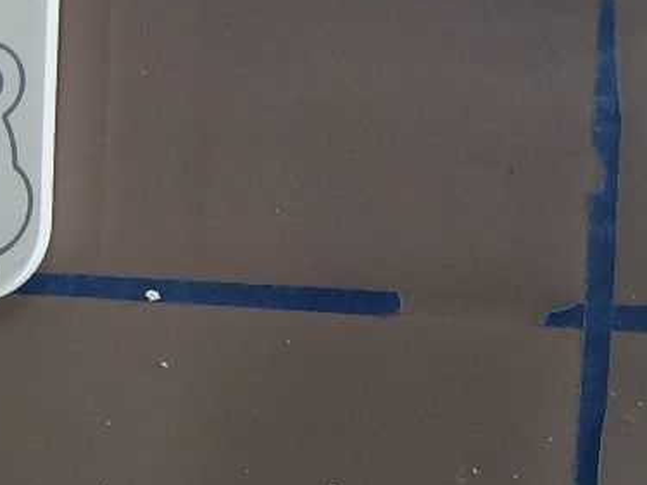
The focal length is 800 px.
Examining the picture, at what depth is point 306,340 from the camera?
313 millimetres

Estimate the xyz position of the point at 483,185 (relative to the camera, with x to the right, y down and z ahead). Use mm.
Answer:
(61, -22, 303)

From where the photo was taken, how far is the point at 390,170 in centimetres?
31.0

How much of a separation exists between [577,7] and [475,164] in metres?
0.07

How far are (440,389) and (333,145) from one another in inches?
4.04

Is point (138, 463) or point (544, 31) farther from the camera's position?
point (138, 463)

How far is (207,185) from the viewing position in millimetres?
322

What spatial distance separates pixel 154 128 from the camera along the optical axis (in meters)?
0.33

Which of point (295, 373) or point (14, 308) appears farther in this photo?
point (14, 308)

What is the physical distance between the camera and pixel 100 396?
32.7 cm

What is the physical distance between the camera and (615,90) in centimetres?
29.7

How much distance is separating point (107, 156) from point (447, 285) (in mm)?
149

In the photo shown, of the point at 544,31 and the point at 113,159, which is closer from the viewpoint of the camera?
the point at 544,31

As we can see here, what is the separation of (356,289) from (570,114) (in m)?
0.10

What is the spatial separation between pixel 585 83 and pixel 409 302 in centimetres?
10.4

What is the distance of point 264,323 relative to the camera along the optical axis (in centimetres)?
31.6

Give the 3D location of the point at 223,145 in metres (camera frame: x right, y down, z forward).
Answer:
(-0.040, -0.039, 0.322)

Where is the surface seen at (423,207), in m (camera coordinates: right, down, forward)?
(0.038, -0.013, 0.307)

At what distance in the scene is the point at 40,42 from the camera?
1.104 ft

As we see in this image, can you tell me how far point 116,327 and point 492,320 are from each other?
0.496 feet

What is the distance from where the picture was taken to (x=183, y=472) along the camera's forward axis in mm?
319
